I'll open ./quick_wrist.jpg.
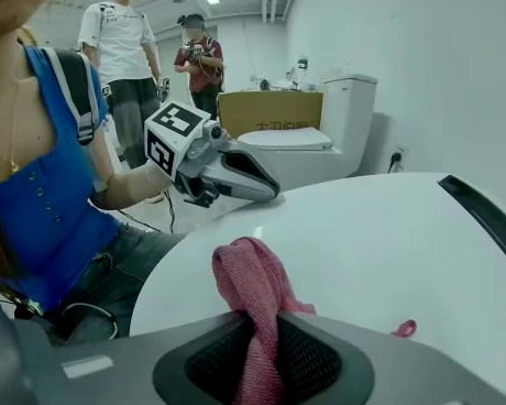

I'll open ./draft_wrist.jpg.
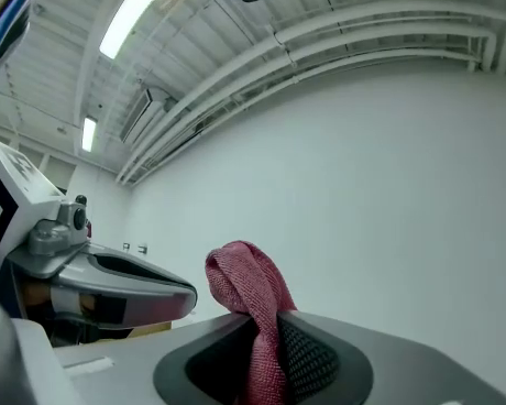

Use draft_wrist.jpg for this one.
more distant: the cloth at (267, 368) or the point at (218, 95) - The point at (218, 95)
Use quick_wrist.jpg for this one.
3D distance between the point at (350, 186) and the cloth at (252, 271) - 221 mm
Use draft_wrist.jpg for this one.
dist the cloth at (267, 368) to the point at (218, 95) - 1881 mm
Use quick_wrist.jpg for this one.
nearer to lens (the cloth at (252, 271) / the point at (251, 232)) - The cloth at (252, 271)
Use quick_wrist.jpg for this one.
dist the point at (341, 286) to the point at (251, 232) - 115 mm
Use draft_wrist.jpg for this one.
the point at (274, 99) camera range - 1496 mm
